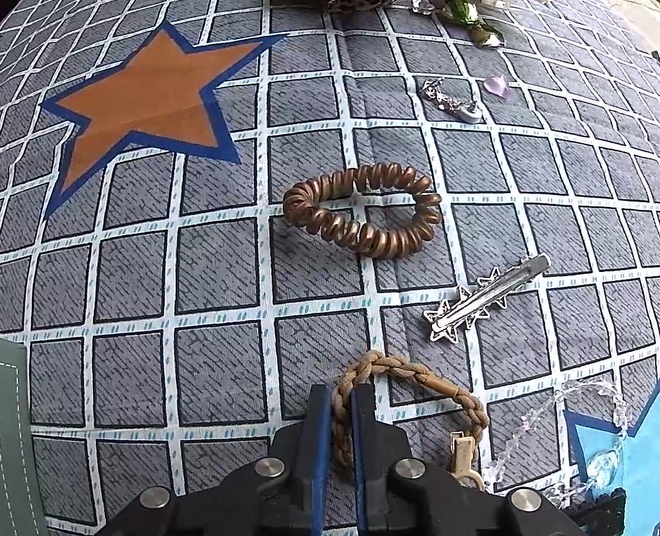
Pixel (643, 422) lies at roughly 12 cm from the camera.
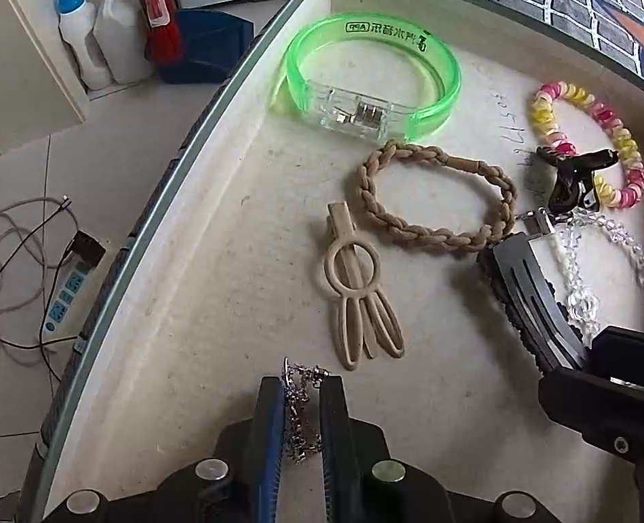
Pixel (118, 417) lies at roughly 12 cm from the camera.
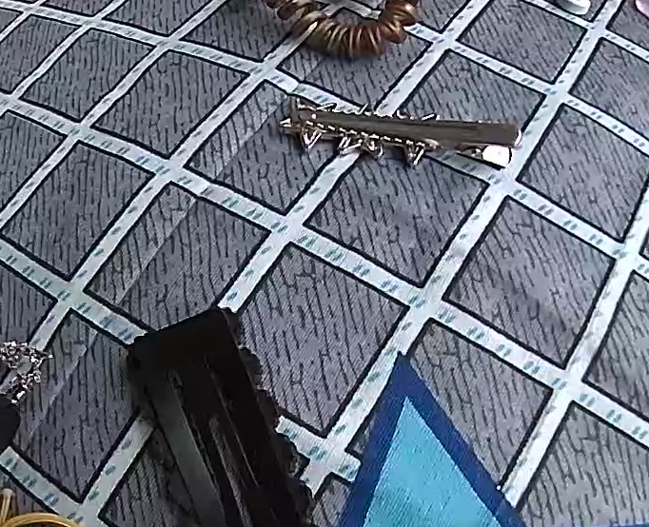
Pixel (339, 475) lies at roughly 12 cm from the camera.
